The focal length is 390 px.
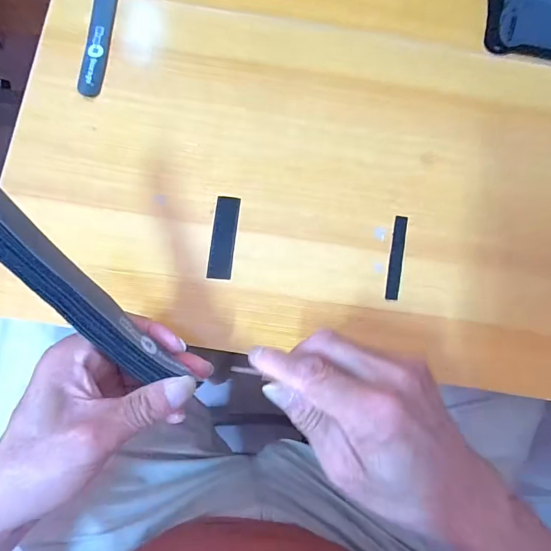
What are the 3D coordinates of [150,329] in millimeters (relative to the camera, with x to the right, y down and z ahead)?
(-80, 35, 247)

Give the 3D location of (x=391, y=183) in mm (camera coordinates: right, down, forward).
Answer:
(100, -79, 331)

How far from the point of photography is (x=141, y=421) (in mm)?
222

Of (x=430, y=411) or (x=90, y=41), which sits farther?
(x=90, y=41)

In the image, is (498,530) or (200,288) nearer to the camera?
(498,530)

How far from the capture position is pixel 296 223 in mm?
322

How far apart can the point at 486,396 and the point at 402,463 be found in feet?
0.649

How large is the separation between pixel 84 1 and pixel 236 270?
0.277m

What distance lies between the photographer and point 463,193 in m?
0.329

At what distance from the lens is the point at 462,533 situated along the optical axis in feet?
0.670

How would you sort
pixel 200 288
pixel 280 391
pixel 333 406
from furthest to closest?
pixel 200 288 > pixel 280 391 > pixel 333 406

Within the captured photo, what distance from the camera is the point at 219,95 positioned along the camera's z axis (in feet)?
1.119

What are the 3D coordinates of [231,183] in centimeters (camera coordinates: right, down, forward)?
(-3.7, -7.8, 32.6)

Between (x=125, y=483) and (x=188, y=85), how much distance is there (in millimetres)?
352

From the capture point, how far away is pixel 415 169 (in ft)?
1.090

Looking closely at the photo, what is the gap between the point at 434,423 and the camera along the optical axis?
0.208 meters

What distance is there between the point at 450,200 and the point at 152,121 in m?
0.266

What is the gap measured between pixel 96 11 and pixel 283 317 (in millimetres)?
317

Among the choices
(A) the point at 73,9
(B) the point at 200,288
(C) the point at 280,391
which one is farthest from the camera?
(A) the point at 73,9

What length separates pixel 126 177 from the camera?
325mm

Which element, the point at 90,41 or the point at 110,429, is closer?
the point at 110,429

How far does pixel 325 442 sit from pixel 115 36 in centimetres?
37.5

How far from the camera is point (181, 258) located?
1.024 ft
